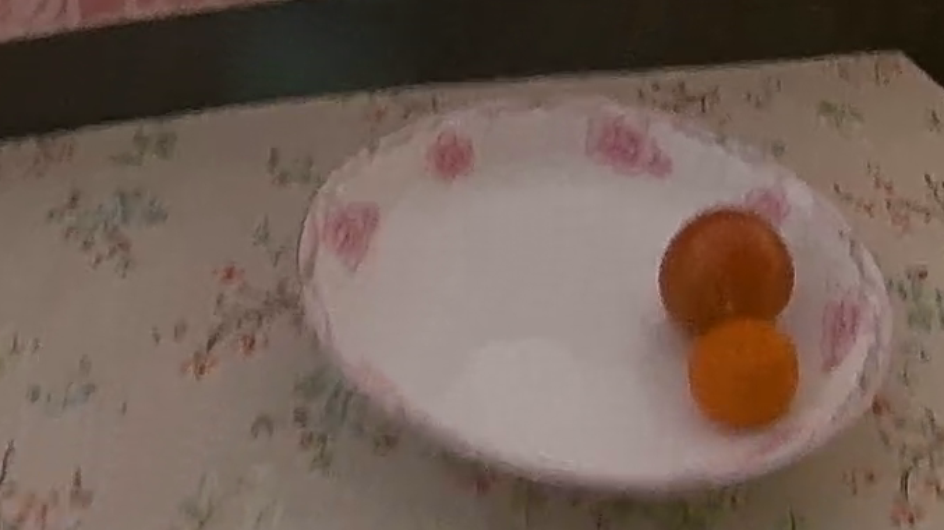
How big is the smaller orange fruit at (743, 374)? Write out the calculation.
Physical span ≈ 3.2 cm
Endpoints: (743, 318), (743, 433)
Span in pixels = 433 - 318 = 115 px
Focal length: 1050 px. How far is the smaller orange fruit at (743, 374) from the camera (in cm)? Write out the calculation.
Distance = focal length * physical span / span in pixels = 1050 * 3.2 / 115 = 29.2 cm
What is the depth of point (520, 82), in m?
0.431
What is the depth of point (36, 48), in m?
0.388
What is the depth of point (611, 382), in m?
0.304
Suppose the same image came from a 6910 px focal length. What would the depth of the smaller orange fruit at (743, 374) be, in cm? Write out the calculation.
Distance = focal length * physical span / span in pixels = 6910 * 3.2 / 115 = 192.3 cm
